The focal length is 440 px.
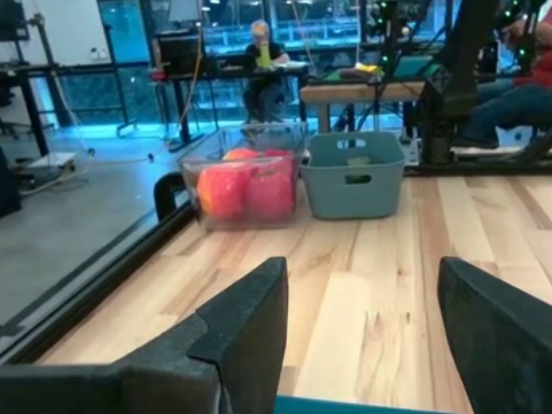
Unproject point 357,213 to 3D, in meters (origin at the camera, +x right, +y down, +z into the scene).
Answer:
(0.110, 0.009, 0.578)

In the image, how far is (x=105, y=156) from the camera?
4.84 meters

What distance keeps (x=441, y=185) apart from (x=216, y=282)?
39.7 centimetres

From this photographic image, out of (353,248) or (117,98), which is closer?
(353,248)

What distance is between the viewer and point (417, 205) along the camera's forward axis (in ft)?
2.00

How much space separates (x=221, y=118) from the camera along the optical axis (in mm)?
4643

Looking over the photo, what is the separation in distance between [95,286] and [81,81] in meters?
5.28

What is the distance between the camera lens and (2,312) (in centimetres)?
211.6

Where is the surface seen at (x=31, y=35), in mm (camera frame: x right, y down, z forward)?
(-2099, -1485, 3968)

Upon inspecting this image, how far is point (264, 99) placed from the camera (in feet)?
14.42

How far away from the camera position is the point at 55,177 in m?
3.97

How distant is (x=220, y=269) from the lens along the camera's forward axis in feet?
1.64

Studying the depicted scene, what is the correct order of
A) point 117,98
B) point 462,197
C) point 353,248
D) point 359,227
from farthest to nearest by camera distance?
1. point 117,98
2. point 462,197
3. point 359,227
4. point 353,248

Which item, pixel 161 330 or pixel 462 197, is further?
pixel 462 197

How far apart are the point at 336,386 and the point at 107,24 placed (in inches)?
209.06

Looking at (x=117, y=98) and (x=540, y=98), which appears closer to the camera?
(x=540, y=98)

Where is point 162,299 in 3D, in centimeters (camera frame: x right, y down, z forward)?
(-11.3, 9.4, 45.6)

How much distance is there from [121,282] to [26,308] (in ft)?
6.35

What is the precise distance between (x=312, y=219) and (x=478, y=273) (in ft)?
1.69

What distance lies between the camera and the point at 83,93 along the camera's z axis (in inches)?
203.65

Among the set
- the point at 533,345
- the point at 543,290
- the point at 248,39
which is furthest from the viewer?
the point at 248,39

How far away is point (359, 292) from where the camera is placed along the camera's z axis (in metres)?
0.42

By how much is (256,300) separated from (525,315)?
1.86 inches
